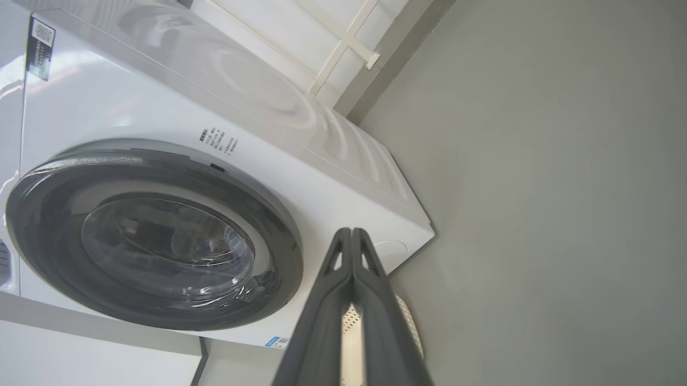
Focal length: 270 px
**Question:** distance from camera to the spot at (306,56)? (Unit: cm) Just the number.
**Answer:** 99

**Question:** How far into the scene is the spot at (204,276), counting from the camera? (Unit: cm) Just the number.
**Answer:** 55

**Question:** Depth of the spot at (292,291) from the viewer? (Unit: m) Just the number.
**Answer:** 0.51

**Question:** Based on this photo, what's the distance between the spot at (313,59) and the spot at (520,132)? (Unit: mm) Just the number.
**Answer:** 790

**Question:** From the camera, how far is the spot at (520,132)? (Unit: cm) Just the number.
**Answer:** 49

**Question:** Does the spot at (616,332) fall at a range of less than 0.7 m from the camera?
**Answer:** Yes.

